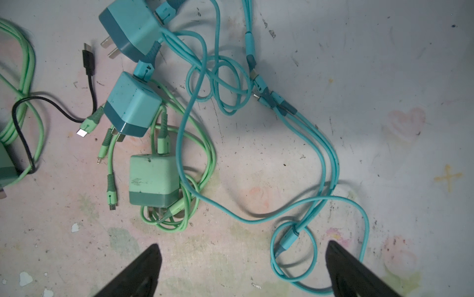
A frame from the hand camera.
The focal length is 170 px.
In this shot, the vertical image direction of the green plug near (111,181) with respect to the teal charger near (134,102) is down.
As seen in the photo, from the teal charger the gripper is off to the right.
The sideways direction that takes the gripper toward the green plug is left.
